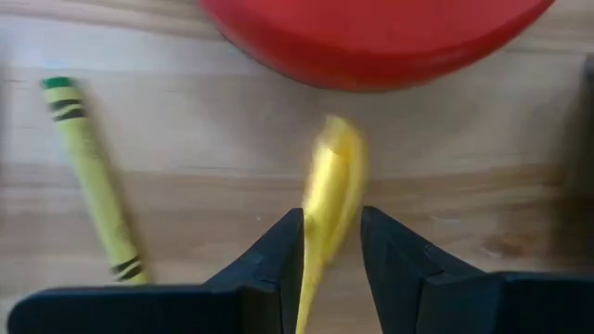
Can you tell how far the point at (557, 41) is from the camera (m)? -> ~0.110 meters
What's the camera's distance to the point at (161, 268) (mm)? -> ~117 millimeters
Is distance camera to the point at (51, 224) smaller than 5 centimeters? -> no
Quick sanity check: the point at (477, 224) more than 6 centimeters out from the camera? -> yes
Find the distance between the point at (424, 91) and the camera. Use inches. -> ~4.4 inches
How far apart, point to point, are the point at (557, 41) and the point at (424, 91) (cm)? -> ~5.2 centimeters
